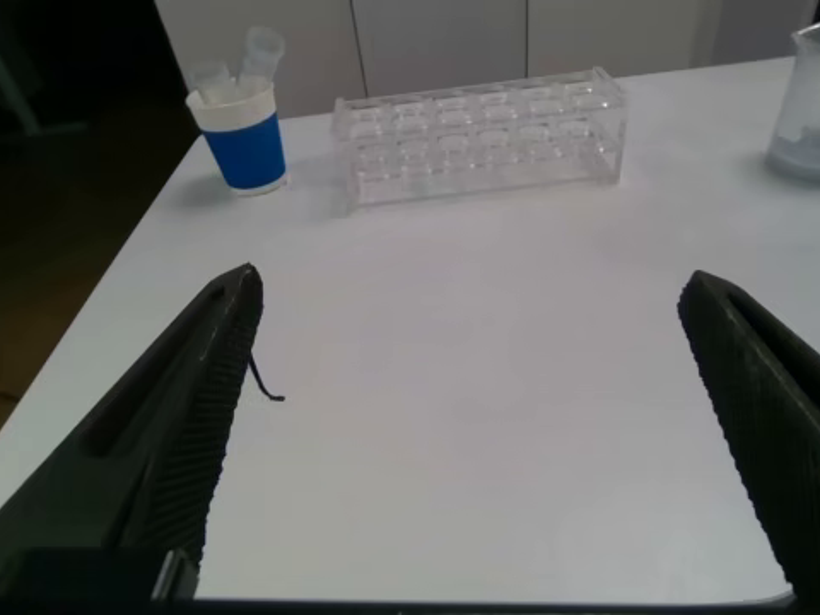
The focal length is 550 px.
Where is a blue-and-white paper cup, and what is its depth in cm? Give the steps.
Position in the image: (236, 125)
Opposite edges: (231, 102), (246, 195)
Size in pixels = √((246 − 231)² + (195 − 102)²) = 94 px
Physical size ≈ 8.6 cm
Depth = focal length × physical size ÷ size in pixels = 550 × 8.6 ÷ 94 = 50.3 cm
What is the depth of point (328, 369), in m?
0.343
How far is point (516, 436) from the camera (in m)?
0.291
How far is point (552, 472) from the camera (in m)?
0.273
